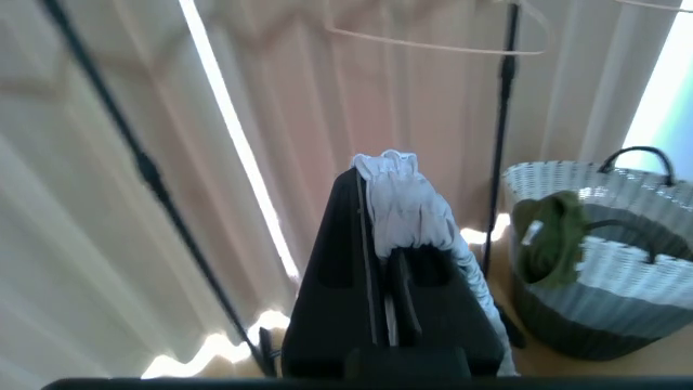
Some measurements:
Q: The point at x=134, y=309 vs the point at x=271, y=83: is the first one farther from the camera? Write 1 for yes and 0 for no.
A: 1
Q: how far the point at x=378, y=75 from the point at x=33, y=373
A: About 1270 millimeters.
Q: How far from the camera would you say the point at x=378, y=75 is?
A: About 847 millimeters.
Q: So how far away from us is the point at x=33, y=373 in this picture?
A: About 1015 millimeters.
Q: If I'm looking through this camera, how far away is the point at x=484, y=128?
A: About 1076 millimeters.
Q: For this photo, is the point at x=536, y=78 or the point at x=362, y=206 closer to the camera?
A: The point at x=362, y=206.
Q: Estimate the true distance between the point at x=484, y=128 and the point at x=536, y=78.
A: About 201 millimeters.
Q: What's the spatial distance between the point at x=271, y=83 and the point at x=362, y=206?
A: About 772 millimeters.
